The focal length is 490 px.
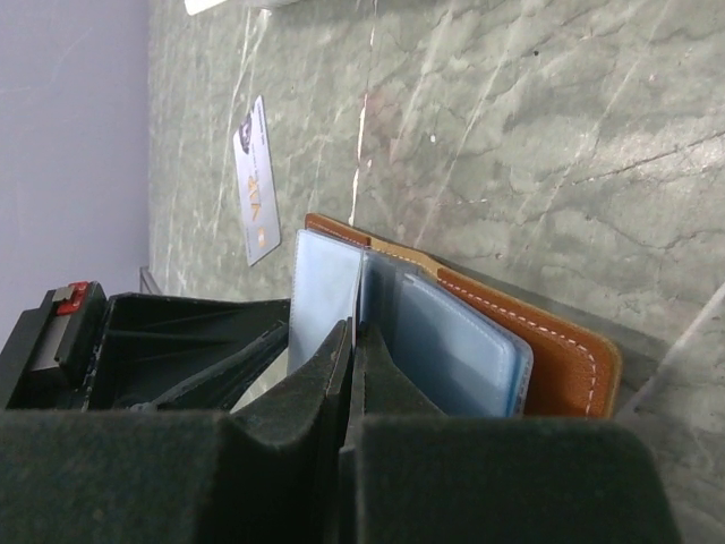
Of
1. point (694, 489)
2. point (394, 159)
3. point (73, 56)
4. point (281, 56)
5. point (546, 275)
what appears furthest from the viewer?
point (73, 56)

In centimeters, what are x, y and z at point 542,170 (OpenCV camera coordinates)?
(4.3, -2.4, 11.7)

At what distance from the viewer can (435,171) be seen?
0.150m

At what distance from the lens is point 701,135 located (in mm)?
86

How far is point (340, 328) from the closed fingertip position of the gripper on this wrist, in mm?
17

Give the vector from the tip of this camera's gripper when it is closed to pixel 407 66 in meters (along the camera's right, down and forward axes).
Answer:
(0.016, -0.085, 0.010)

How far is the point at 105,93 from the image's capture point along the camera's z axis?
598 mm

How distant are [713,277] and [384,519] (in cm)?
8.5

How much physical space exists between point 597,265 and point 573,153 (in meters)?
0.026

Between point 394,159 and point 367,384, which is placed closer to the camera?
point 367,384

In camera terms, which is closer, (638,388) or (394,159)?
(638,388)

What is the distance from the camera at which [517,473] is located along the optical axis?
3.0 cm

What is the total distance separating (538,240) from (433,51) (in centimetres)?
7.0

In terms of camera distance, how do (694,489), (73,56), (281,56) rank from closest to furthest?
(694,489) → (281,56) → (73,56)

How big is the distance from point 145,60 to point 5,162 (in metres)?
0.200

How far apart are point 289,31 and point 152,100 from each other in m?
0.404

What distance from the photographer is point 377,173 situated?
17.7cm

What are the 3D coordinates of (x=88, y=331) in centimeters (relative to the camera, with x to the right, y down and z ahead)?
(-10.6, 2.3, 19.2)

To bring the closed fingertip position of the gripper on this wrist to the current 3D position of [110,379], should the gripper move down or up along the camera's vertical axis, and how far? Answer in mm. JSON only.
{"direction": "down", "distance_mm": 23}

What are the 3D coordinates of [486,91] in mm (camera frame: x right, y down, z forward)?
(33, -48, 130)

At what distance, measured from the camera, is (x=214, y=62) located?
1.141 ft

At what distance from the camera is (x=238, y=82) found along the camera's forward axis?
0.304m

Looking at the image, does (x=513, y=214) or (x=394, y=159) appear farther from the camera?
(x=394, y=159)

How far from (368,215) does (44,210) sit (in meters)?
0.576

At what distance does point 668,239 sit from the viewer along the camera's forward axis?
0.092 m

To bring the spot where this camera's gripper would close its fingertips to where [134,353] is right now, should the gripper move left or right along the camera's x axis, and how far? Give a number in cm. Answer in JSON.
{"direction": "left", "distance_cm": 9.2}

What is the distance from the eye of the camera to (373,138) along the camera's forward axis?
17.9 cm
